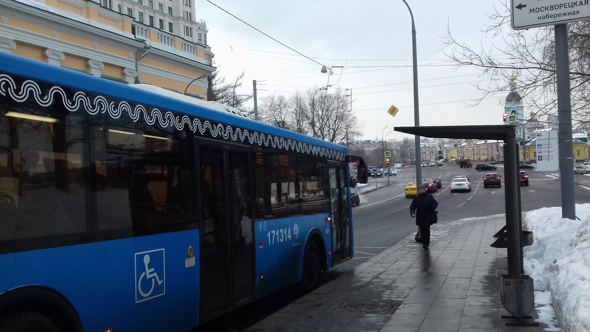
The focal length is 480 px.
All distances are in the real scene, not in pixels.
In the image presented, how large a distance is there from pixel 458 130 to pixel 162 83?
17.5 m

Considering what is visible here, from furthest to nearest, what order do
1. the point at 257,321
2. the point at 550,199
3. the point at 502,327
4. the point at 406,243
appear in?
the point at 550,199
the point at 406,243
the point at 257,321
the point at 502,327

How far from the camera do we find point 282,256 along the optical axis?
745 centimetres

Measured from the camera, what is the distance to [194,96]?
857 inches

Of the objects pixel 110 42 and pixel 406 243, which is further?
pixel 110 42

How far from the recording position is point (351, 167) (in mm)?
54938

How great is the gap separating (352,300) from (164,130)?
4101 millimetres

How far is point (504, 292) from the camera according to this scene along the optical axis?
571 cm

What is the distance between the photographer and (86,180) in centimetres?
390

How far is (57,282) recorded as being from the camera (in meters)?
3.53

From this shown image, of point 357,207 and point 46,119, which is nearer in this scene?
point 46,119

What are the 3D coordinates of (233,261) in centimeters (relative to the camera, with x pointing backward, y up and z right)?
(-602, -121, -77)

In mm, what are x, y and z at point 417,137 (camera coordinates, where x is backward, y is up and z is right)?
(-13445, 811, 3460)

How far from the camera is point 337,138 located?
66812 millimetres

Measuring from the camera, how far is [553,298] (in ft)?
19.9

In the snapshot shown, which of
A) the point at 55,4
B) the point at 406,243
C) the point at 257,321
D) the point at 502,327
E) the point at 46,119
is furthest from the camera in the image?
the point at 55,4

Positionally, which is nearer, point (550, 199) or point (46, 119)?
point (46, 119)

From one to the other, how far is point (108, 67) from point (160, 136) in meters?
15.4

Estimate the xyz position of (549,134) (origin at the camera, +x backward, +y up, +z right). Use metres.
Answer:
(-8.97, 0.59, 4.81)

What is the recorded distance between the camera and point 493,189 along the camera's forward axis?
45.3 metres

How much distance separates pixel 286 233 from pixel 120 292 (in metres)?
3.75

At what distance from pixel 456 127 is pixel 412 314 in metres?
2.57

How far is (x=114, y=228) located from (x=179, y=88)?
62.9 feet
